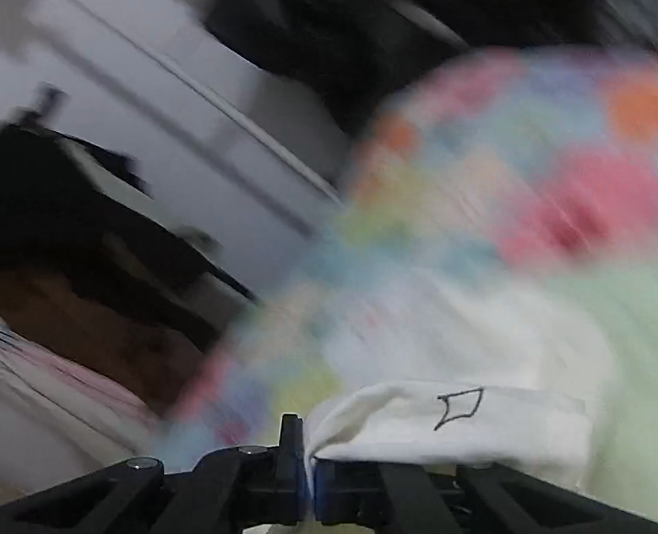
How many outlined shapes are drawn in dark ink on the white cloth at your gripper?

One

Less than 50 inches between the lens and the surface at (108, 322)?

yes

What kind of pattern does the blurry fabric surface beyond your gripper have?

Multicoloured, with patches of pink, blue and orange

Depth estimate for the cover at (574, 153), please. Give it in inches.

14 inches

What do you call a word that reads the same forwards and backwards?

A palindrome

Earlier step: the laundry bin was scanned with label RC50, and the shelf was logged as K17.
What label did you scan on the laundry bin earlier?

RC50

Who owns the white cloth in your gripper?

I can't tell from the photo

